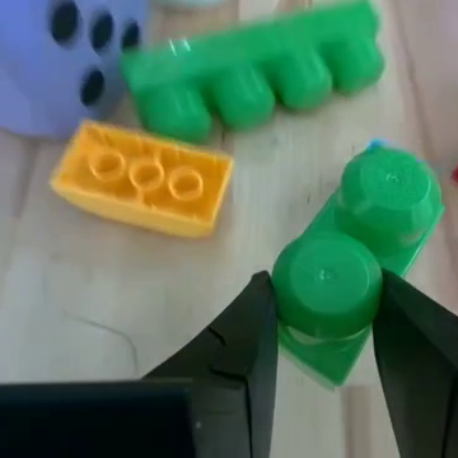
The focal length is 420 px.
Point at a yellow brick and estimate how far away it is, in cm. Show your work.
Pixel: (141, 178)
Edges: (60, 158), (225, 201)
Size in the image = sqrt((225 - 60)^2 + (201 - 158)^2) = 171 px
Actual size ≈ 6.5 cm
Depth = focal length * actual size / size in the image = 420 * 6.5 / 171 = 16.0 cm
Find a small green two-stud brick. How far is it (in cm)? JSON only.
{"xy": [358, 255], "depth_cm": 9.7}
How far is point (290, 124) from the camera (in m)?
0.209
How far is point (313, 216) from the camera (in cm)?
19.0
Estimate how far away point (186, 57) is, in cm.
17.7
